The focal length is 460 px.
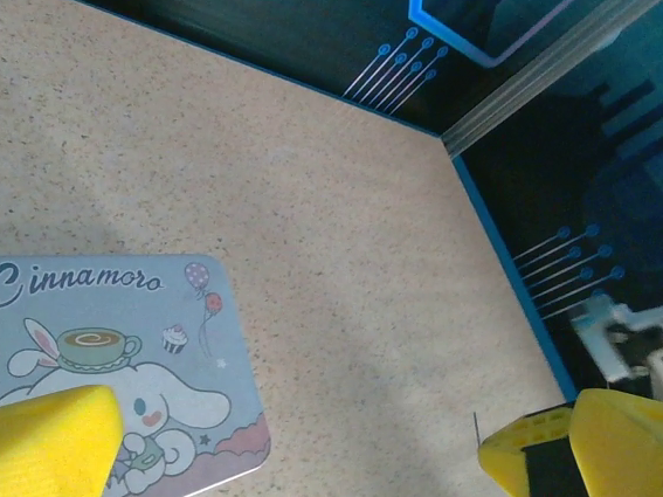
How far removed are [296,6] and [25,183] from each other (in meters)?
0.369

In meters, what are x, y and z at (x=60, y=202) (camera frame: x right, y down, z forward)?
(-0.193, -0.033, 0.325)

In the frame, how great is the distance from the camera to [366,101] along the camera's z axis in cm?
72.0

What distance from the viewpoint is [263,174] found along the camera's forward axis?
47.8cm

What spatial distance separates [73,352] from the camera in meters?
0.214

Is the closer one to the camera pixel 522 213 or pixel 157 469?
pixel 157 469

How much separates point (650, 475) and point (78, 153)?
1.282ft

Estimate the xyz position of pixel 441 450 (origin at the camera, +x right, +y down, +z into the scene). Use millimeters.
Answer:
(107, 196, 440)

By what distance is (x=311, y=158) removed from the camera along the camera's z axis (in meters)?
0.546

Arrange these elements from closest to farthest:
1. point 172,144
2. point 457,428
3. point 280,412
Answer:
point 280,412 → point 172,144 → point 457,428

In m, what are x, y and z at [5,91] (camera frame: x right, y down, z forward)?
(-0.244, -0.117, 0.339)

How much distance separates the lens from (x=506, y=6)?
630mm

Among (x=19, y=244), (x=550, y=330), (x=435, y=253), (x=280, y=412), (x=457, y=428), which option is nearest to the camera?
(x=19, y=244)

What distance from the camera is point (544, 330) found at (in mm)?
729

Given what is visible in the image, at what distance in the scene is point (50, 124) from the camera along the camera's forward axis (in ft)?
1.150

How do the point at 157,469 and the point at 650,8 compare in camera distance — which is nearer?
the point at 157,469

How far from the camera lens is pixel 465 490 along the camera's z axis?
434 millimetres

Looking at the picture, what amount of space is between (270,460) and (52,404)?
0.277 meters

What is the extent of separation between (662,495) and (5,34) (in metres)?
0.478

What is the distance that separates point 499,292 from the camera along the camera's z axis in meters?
0.680

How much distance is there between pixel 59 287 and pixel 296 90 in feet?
1.473

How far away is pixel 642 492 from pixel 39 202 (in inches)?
14.07

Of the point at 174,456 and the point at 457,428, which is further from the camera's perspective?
the point at 457,428
